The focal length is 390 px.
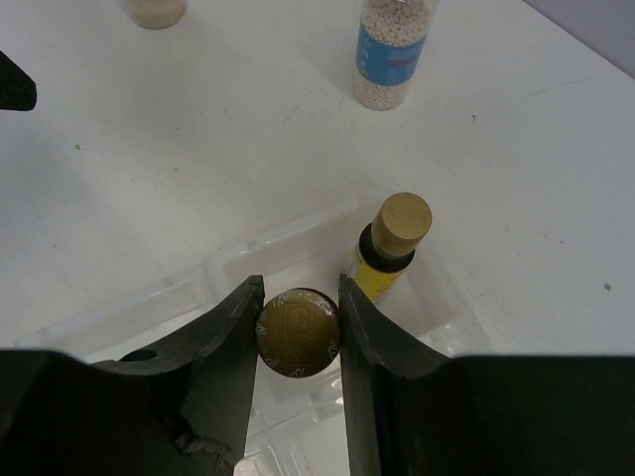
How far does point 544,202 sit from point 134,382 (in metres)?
0.42

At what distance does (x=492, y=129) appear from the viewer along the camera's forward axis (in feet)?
1.32

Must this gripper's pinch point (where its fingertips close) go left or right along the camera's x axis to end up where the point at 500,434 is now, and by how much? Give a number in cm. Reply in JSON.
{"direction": "right", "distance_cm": 2.1}

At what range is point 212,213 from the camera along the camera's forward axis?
14.63 inches

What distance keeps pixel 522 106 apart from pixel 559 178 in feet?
0.29

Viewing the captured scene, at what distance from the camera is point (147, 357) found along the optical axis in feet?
0.24

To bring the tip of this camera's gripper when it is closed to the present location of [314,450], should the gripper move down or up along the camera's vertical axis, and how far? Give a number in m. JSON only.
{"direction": "down", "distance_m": 0.149}

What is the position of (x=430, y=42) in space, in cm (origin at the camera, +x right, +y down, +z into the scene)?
(12.7, -22.9, 43.6)

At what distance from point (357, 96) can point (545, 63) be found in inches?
8.58

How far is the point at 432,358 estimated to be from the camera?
76 millimetres

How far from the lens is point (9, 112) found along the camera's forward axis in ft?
1.32

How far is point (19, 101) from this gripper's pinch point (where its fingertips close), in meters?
0.13

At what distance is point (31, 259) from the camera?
35.6 cm

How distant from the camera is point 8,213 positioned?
369mm

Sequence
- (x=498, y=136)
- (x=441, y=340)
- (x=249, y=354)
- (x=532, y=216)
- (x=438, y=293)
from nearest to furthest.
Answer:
1. (x=249, y=354)
2. (x=441, y=340)
3. (x=438, y=293)
4. (x=532, y=216)
5. (x=498, y=136)

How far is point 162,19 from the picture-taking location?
42.7cm

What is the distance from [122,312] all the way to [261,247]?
0.11 metres

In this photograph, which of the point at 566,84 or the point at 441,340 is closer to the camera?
the point at 441,340

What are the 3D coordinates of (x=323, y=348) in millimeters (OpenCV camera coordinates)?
(2, 32, 120)

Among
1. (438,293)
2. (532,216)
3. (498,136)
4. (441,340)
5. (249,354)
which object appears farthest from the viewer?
(498,136)

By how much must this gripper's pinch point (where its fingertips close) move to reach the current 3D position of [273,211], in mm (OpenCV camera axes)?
(-36, -47, 223)

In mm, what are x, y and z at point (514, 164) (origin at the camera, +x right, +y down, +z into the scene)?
(199, -81, 391)

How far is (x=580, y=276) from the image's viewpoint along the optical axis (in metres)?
0.36

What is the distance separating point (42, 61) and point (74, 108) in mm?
76

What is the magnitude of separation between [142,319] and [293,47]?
1.071 feet

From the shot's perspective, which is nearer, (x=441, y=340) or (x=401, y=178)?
(x=441, y=340)
